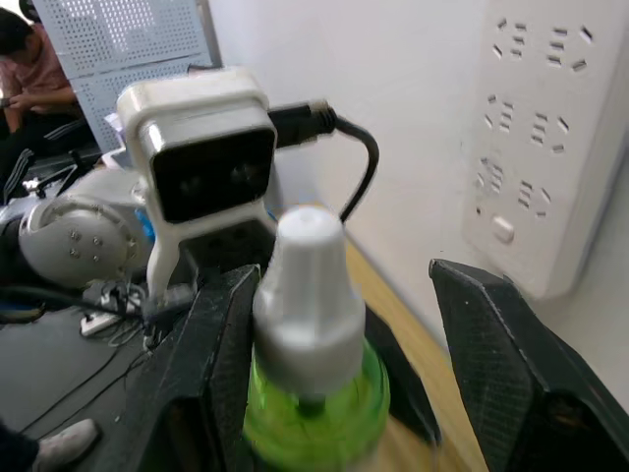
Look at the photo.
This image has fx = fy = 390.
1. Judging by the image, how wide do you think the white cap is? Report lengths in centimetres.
2.5
